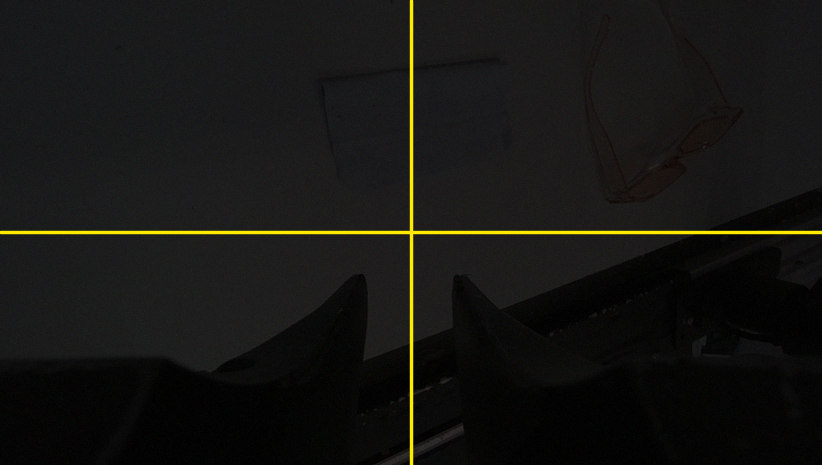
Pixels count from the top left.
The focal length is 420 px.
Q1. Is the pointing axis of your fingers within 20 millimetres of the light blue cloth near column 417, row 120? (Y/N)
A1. N

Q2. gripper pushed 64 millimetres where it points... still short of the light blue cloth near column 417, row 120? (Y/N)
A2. Y

